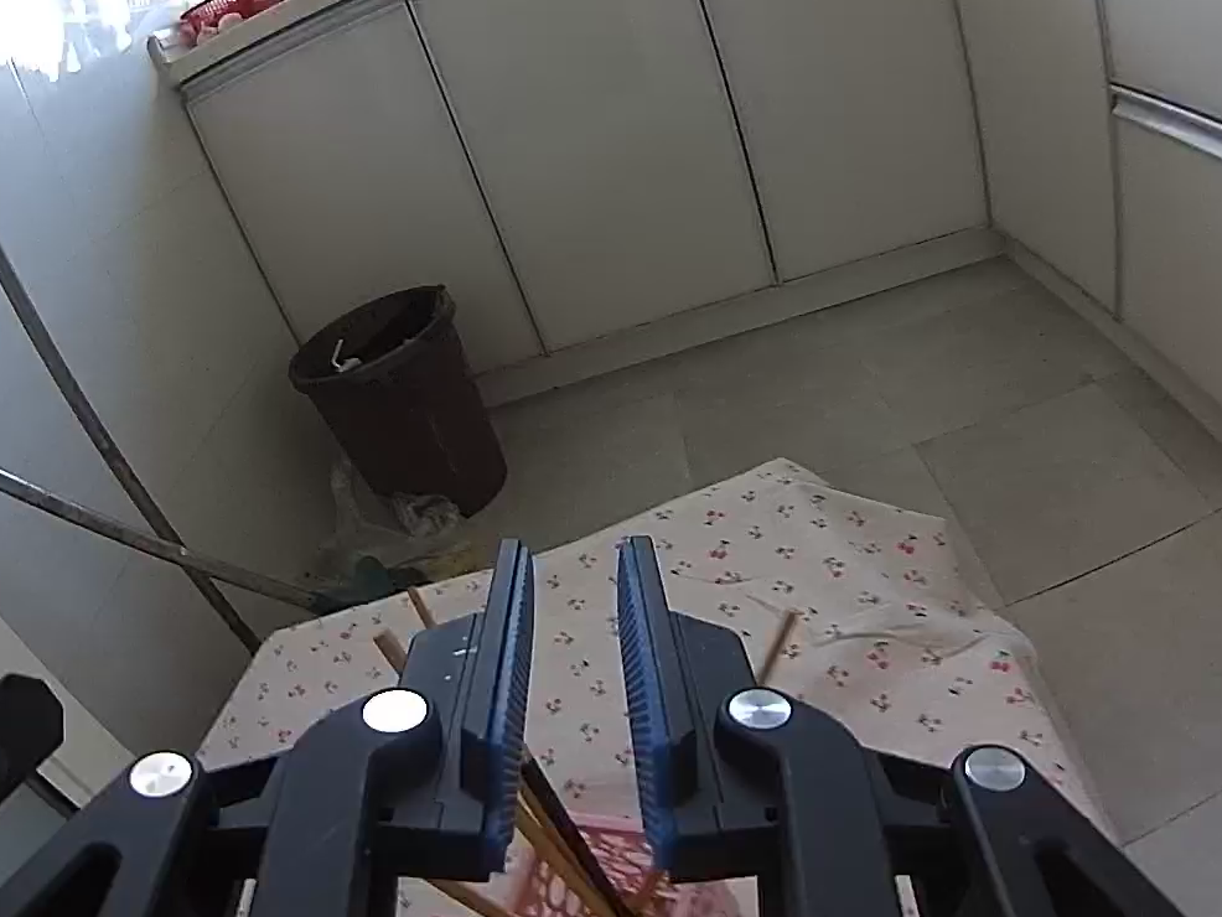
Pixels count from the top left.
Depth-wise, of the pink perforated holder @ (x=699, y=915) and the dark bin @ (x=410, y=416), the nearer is the pink perforated holder.
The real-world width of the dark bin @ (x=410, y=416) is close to 0.21 m.
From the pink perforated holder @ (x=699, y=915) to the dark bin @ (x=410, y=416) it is 0.82 m.
